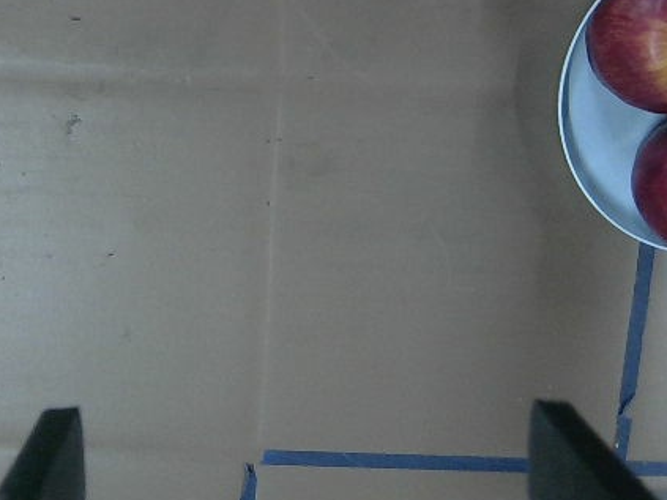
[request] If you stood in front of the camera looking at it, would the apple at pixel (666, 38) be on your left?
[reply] yes
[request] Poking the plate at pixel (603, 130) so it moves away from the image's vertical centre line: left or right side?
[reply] left
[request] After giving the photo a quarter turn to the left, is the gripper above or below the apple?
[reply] below
